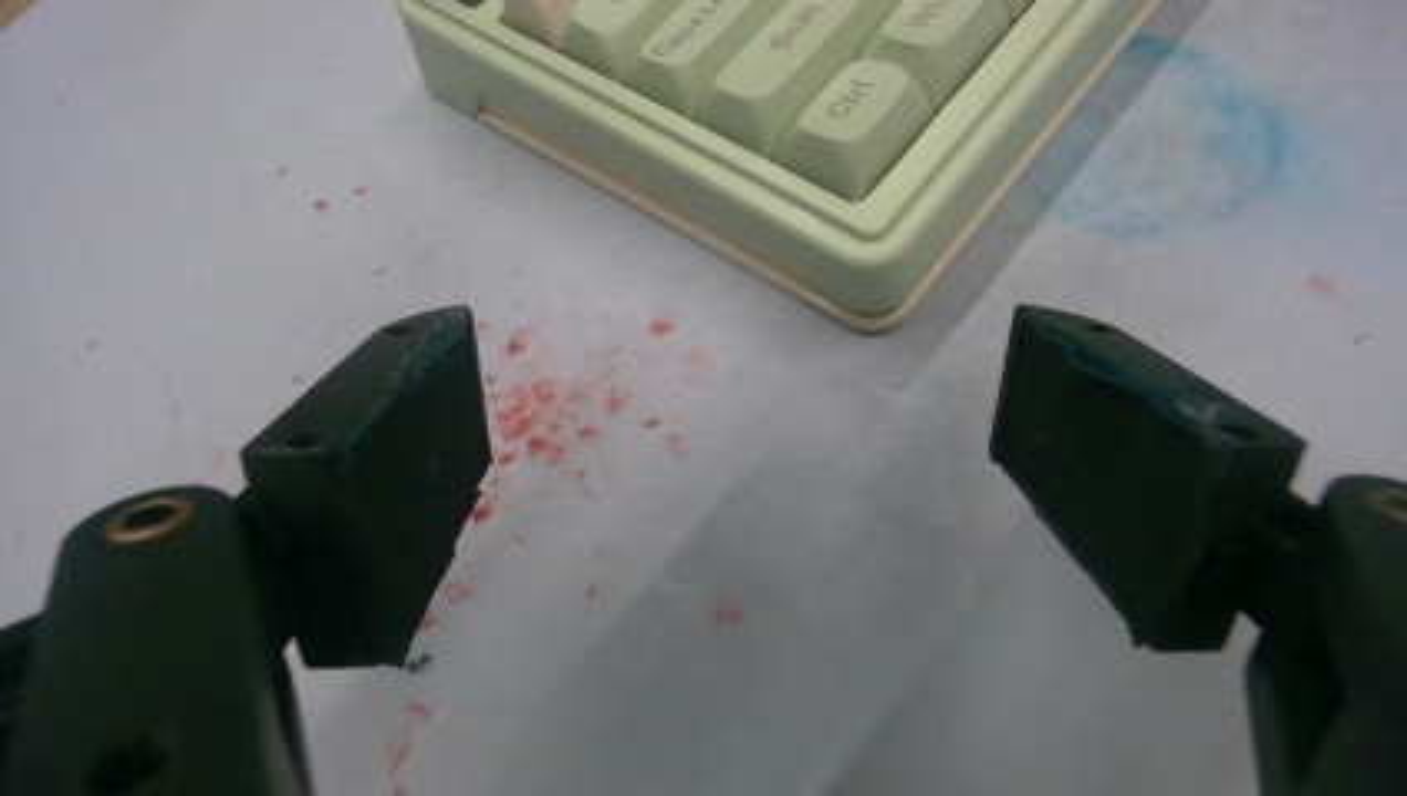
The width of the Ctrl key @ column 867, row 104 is 22 millimeters.
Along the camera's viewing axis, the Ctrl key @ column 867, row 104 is 118 millimeters out.
